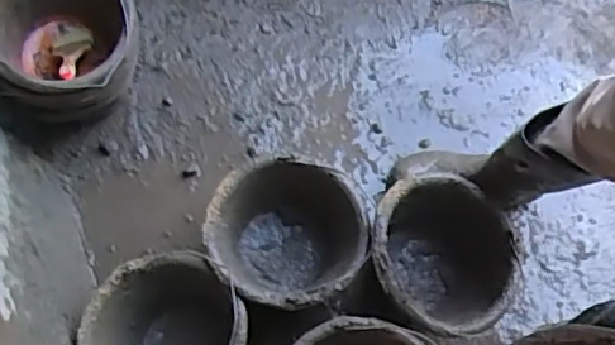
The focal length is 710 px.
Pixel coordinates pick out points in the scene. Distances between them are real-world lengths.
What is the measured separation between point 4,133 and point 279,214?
504 millimetres

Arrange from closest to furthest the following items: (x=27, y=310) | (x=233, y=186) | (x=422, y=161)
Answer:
(x=27, y=310) < (x=233, y=186) < (x=422, y=161)

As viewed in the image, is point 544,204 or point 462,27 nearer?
point 544,204

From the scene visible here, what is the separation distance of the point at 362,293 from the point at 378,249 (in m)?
0.171

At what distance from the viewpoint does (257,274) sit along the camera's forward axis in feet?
4.141

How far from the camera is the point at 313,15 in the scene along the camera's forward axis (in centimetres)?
147.5

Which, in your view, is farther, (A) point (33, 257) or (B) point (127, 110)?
(B) point (127, 110)

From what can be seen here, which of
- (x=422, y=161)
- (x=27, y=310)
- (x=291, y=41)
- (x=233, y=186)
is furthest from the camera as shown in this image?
(x=291, y=41)

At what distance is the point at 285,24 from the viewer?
146.8 cm

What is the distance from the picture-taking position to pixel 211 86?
1.411 meters

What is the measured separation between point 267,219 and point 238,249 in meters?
0.075

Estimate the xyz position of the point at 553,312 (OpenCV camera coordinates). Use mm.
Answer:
(430, 245, 1234)

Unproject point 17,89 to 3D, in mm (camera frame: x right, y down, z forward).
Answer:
(-454, -131, 1101)

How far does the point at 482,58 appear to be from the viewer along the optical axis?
1430 mm

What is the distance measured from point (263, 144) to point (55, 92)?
0.411m

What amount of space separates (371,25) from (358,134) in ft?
0.837

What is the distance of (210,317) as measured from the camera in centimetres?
127.6

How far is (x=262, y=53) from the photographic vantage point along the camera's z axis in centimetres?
144.0

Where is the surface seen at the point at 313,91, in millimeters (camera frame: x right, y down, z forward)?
(11, -161, 1408)

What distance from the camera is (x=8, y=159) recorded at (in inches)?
46.77

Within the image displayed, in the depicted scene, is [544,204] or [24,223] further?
[544,204]

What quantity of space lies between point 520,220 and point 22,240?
0.863m

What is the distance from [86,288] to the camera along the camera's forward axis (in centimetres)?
124.6
